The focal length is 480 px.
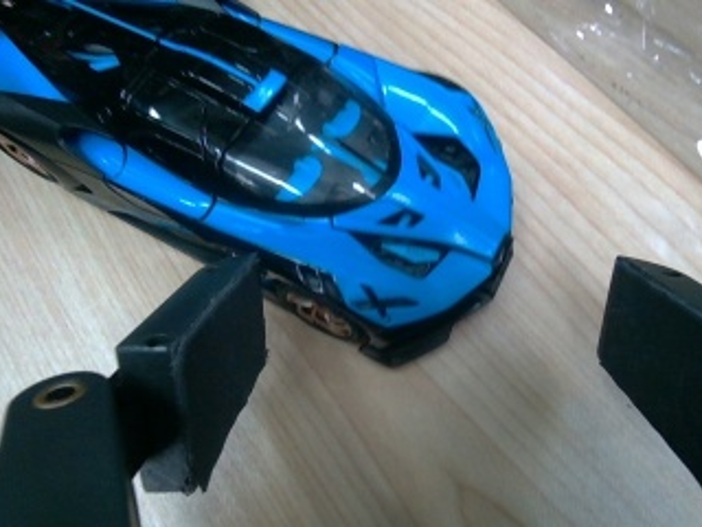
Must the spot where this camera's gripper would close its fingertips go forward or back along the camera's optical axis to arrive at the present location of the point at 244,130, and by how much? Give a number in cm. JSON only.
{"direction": "back", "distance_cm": 1.7}

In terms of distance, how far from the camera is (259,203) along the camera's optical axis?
0.094 m

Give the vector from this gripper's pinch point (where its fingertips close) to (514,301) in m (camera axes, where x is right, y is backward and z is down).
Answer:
(0.025, -0.008, 0.003)

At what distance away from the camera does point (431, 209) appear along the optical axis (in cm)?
10.8

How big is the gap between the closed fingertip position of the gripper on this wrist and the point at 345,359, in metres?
0.025

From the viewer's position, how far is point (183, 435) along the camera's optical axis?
0.065 m

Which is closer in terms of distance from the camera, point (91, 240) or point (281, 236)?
point (281, 236)

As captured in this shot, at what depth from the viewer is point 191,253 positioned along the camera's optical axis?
123 mm

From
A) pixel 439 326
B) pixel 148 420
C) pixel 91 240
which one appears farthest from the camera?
pixel 91 240

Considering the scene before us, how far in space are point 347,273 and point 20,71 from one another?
8.9 centimetres

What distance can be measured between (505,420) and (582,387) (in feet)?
0.069

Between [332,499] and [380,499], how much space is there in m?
0.010

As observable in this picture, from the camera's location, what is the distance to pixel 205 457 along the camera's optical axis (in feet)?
0.228

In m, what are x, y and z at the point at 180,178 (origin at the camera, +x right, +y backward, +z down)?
(-0.032, -0.094, -0.016)

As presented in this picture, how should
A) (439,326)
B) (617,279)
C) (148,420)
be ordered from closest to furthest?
1. (148,420)
2. (617,279)
3. (439,326)

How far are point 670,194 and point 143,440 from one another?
5.75 inches

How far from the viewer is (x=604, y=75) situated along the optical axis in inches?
6.04

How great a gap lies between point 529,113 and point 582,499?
0.110m

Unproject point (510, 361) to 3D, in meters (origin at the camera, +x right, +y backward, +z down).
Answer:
(0.039, -0.113, 0.024)

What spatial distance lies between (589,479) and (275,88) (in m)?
0.108

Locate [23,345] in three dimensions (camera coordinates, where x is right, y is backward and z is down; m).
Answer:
(-0.076, -0.117, 0.019)

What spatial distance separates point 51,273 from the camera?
0.125 meters

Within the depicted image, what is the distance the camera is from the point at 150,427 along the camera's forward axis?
2.57 inches

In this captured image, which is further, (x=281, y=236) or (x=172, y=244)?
(x=172, y=244)

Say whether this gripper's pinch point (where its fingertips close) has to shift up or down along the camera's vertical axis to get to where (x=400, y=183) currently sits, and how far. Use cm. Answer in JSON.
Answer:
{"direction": "up", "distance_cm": 2.5}

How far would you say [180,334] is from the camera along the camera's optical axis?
0.064 meters

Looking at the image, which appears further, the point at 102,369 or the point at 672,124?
the point at 672,124
